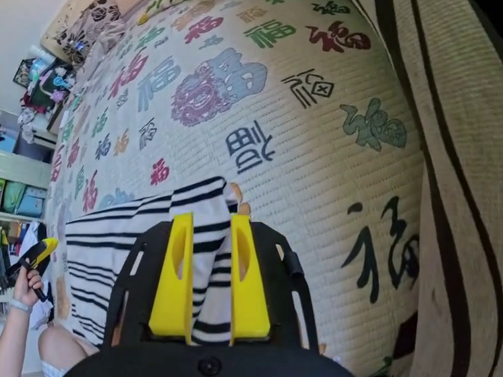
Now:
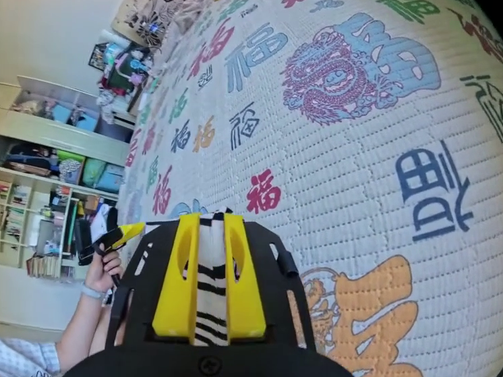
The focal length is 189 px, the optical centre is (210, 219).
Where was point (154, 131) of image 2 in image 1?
[78, 145]
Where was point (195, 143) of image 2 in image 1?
[115, 150]
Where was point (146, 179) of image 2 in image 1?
[74, 187]
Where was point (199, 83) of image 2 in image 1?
[117, 103]
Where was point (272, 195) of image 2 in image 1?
[164, 172]
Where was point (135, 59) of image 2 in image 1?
[59, 76]
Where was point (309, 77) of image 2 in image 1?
[186, 99]
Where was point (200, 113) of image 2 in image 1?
[118, 127]
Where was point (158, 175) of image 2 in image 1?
[85, 180]
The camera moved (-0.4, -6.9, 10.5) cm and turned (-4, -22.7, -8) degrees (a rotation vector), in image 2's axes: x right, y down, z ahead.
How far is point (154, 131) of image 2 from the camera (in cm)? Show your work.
Same point in image 1: (78, 145)
Lens distortion: too large to triangulate
Estimated depth ≈ 54.7 cm
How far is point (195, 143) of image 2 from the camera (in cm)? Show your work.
Same point in image 1: (115, 150)
Lens distortion: too large to triangulate
Estimated depth ≈ 29.9 cm
